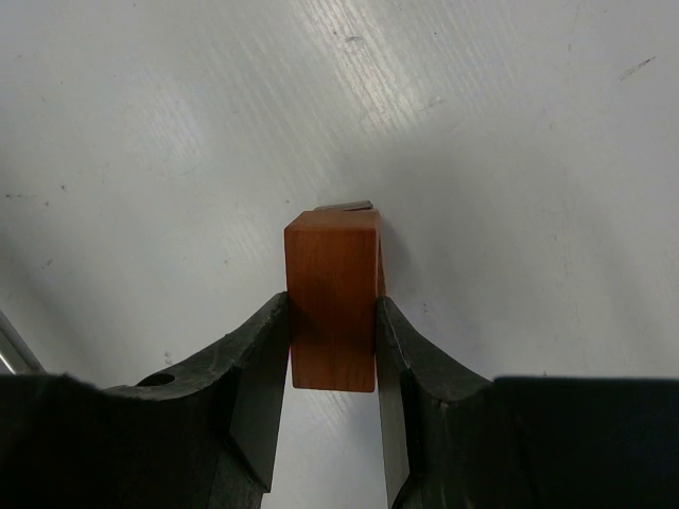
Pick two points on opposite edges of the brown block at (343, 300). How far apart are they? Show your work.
True size ≈ 2.9 cm
Edge pixels: (289, 299), (375, 301)
Size in pixels = √((375 - 289)² + (301 - 299)²) = 86 px
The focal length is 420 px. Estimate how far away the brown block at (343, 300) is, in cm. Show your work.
Depth = focal length × true size / size in pixels = 420 × 2.9 / 86 = 14.2 cm
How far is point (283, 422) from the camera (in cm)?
25.9
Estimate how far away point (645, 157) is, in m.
0.199
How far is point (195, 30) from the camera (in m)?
0.208
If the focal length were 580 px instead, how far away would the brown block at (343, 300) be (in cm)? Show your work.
Depth = focal length × true size / size in pixels = 580 × 2.9 / 86 = 19.6 cm
